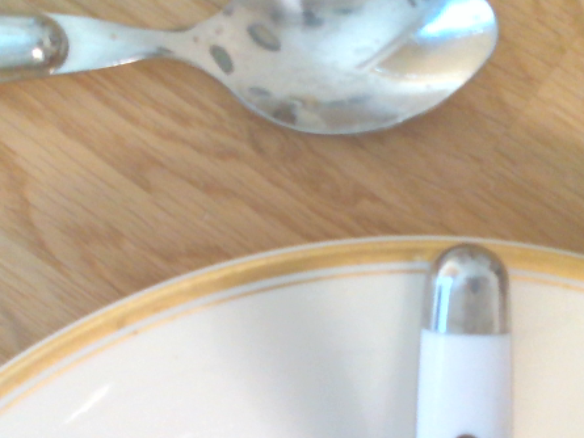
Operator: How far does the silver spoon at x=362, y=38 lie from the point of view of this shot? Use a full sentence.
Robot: The silver spoon at x=362, y=38 has a depth from the camera of 15.0cm.
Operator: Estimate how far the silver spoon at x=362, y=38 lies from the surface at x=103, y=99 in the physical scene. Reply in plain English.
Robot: Straight-line distance, the surface at x=103, y=99 to the silver spoon at x=362, y=38: 5.3cm.
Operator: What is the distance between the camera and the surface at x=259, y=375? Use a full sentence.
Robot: Seen from the camera, the surface at x=259, y=375 lies at a depth of 14.2cm.
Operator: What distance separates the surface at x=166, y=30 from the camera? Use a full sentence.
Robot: The distance between the lens and the surface at x=166, y=30 is 15.4cm.
